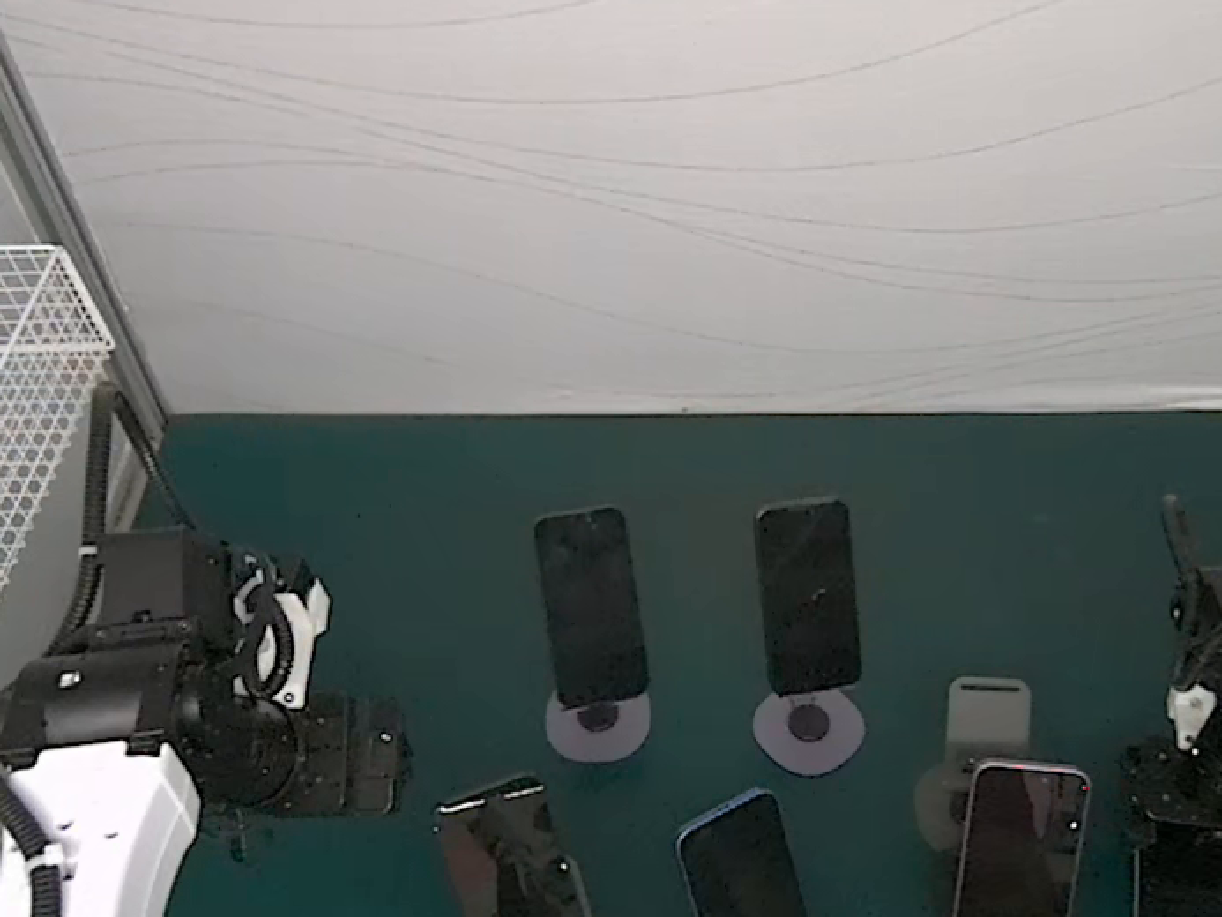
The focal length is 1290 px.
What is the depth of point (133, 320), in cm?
117.4
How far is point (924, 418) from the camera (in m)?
1.255
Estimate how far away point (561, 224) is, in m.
1.105
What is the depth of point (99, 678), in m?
0.542
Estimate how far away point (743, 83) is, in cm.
100.8
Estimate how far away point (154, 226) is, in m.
1.103
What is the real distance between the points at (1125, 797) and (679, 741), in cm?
33.8
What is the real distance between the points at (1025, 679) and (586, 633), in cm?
32.1
